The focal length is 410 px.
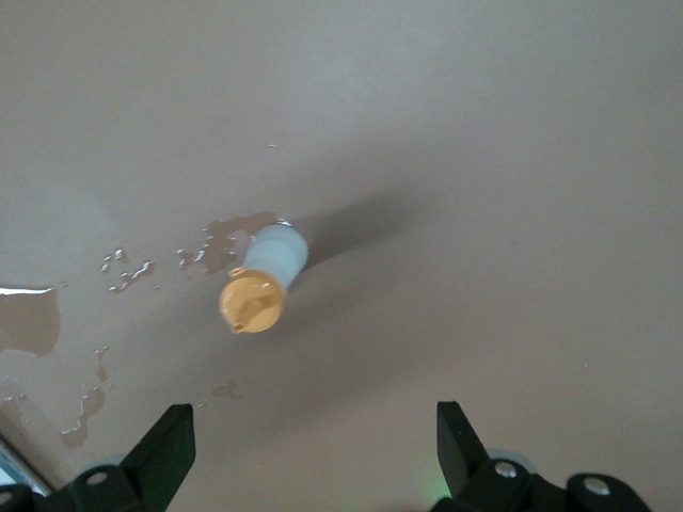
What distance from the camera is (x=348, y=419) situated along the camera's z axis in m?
0.591

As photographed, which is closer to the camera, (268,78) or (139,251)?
(268,78)

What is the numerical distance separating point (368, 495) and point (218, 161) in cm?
53.9

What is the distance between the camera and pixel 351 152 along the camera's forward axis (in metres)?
0.474

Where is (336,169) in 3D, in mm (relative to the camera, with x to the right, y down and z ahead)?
(-8, -103, 480)

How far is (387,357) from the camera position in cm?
55.9

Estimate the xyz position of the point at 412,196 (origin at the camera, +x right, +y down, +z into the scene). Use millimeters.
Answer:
(81, -72, 490)

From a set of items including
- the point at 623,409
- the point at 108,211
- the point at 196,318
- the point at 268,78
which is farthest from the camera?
the point at 623,409

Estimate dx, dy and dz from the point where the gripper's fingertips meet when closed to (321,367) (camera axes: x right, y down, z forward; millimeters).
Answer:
(-20, 90, 400)

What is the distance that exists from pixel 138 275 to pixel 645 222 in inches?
24.91

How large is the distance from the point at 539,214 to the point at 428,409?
0.304 metres

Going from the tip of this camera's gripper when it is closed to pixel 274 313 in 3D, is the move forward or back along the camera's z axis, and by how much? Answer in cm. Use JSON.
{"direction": "forward", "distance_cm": 20.0}

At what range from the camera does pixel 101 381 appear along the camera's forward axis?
0.575 metres

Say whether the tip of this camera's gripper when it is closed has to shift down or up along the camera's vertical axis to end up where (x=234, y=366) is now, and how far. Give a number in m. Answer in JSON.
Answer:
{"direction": "down", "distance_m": 0.089}

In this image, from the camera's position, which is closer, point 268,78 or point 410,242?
point 268,78

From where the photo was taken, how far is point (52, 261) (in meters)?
0.519

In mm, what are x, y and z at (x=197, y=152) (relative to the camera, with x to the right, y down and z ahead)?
(-169, -122, 475)

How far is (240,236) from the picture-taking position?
1.661ft

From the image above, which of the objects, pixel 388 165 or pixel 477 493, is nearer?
pixel 477 493

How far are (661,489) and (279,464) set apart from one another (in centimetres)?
58.5

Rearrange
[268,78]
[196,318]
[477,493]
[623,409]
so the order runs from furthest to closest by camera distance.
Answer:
[623,409] → [196,318] → [268,78] → [477,493]

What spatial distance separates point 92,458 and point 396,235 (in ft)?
1.853

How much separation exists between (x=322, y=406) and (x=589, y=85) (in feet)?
1.700

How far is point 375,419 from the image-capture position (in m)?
0.591

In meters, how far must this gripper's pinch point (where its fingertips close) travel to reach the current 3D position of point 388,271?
0.365

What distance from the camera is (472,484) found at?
0.102 metres

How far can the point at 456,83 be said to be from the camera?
45.0 cm
